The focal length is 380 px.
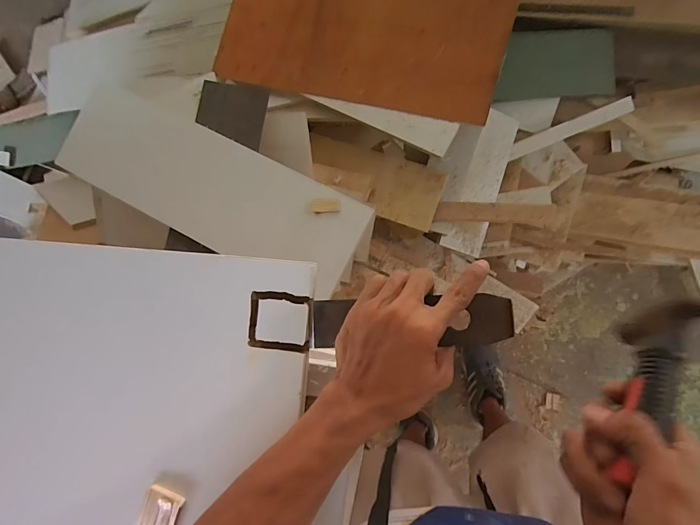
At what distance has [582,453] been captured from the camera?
27.4 cm

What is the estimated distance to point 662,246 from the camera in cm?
102.6

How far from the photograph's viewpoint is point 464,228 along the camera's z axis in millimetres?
890

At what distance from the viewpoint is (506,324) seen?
319 mm

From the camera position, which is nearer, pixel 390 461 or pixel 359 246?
pixel 390 461

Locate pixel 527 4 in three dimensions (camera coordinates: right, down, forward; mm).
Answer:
(421, -612, 900)

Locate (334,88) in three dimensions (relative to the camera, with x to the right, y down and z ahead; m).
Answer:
(-0.033, -0.363, 0.790)

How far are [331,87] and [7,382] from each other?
2.877ft

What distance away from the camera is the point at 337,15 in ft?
2.689

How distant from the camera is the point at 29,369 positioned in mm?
771

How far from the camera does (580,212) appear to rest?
1.018m

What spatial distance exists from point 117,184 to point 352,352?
1.762 feet

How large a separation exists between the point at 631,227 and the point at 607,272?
0.192 meters

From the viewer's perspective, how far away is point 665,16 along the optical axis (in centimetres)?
90.1

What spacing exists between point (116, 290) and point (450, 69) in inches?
33.44

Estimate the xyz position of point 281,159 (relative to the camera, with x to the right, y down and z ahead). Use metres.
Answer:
(-0.127, -0.192, 0.704)

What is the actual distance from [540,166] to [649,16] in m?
0.416

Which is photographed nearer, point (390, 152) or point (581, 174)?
point (390, 152)

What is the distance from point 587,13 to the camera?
87.1 cm

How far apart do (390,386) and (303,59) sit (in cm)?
76.1

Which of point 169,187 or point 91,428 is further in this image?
point 91,428

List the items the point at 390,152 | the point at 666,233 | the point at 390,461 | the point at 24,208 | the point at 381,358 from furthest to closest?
the point at 24,208 → the point at 666,233 → the point at 390,152 → the point at 390,461 → the point at 381,358

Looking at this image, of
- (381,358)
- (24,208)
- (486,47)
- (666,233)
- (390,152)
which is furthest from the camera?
(24,208)
